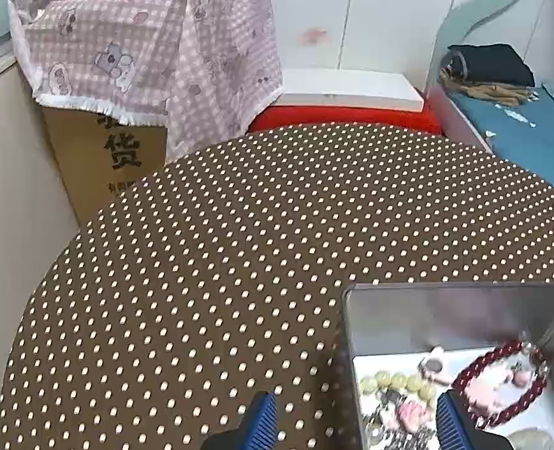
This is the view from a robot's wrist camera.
### Who's farther from the camera here, the surface at (128, 268) or the surface at (458, 162)?
A: the surface at (128, 268)
B: the surface at (458, 162)
B: the surface at (458, 162)

### What's the depth to the surface at (340, 23)?
A: 94.8 centimeters
B: 143.5 centimeters
C: 217.2 centimeters
D: 328.8 centimeters
B: 143.5 centimeters

### Say which is nearer to the lens: the surface at (447, 37) or the surface at (506, 134).
A: the surface at (506, 134)
B: the surface at (447, 37)
A: the surface at (506, 134)

### What is the Euclidean distance between the surface at (186, 190) and the surface at (128, 268)?
A: 9.7 centimeters
B: 4.8 centimeters
C: 2.3 centimeters
D: 19.6 centimeters
A: 9.7 centimeters

### How far does the camera sit from the surface at (186, 190)?
A: 18.0 centimeters
B: 35.4 centimeters
B: 35.4 centimeters

### So how far away from us is the surface at (141, 329) in this picture?
A: 41.8 centimeters
B: 24.4 centimeters
C: 123.0 centimeters
D: 71.7 centimeters
B: 24.4 centimeters

